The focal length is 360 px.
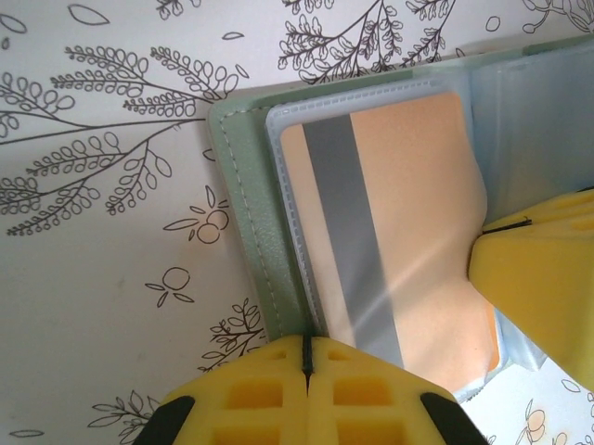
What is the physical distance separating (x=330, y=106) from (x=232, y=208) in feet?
0.112

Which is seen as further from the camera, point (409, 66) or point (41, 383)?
point (409, 66)

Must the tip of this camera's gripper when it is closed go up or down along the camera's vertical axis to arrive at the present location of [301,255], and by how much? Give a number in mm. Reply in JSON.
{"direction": "up", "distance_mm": 26}

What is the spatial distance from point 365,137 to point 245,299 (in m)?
0.051

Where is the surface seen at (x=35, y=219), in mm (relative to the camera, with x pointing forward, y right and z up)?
(73, -54, 1)

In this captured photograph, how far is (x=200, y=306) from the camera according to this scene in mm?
87

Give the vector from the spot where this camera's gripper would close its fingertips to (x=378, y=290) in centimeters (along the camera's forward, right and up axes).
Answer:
(0.2, 1.9, 1.6)

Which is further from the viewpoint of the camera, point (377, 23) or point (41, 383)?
point (377, 23)

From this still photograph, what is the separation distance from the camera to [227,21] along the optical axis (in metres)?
0.082

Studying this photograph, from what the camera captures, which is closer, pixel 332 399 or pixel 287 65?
pixel 332 399

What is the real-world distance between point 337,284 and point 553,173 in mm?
88

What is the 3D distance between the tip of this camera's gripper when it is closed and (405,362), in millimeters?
30

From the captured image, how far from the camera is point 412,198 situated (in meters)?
0.098

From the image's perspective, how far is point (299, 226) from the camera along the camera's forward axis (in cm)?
8.7

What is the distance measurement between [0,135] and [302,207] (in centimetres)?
6.2

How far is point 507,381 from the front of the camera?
13.0cm

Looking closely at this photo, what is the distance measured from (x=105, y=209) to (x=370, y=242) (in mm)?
63

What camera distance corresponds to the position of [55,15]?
0.231 feet

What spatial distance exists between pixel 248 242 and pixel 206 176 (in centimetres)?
1.9

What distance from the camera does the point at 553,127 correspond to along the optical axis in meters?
0.118

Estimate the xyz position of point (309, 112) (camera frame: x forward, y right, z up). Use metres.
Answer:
(0.085, 0.002, 0.026)

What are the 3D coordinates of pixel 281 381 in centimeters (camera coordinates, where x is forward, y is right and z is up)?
(7.0, -0.4, -3.1)

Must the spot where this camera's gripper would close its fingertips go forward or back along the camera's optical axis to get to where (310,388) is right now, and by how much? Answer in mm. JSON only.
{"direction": "back", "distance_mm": 27}

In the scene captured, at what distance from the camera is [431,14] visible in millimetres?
102

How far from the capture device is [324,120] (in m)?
0.086
